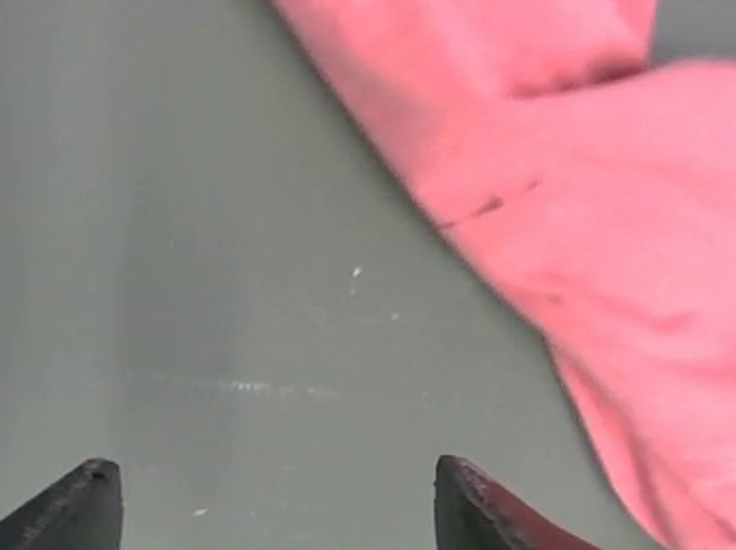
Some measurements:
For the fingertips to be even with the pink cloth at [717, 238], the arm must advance 16.0 centimetres.
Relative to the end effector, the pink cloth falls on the right.
